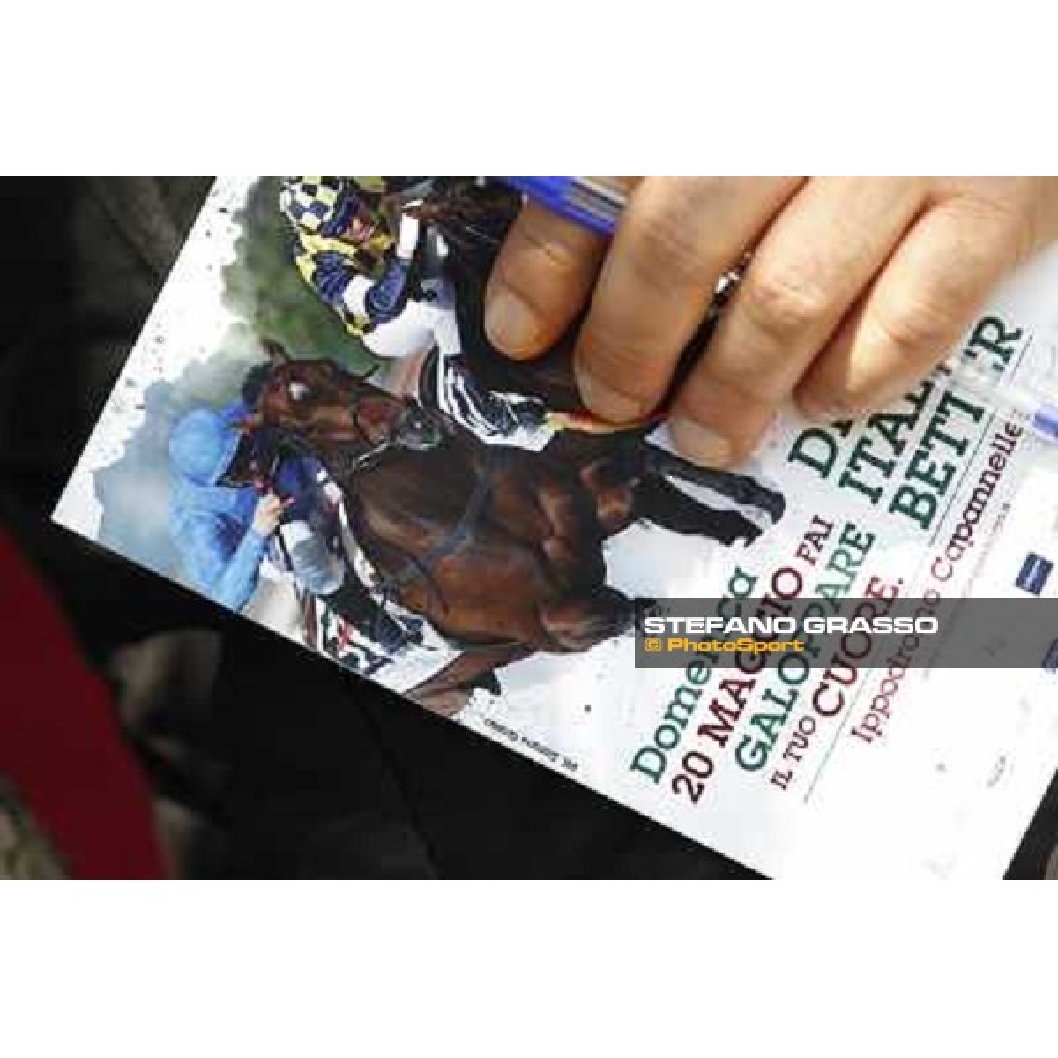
the pen located at (575, 200) depth from viewpoint - 391 millimeters
